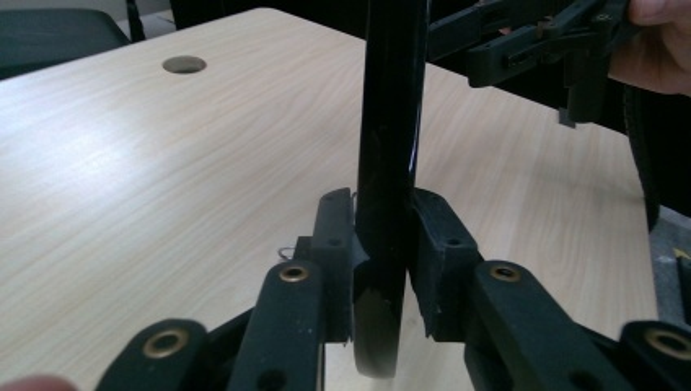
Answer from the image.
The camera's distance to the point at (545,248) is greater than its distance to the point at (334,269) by 214 mm.
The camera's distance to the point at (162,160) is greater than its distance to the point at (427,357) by 91 mm.
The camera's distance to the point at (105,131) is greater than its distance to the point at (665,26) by 98 mm.
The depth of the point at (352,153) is 346 mm.
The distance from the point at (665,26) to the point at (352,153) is 239 mm.
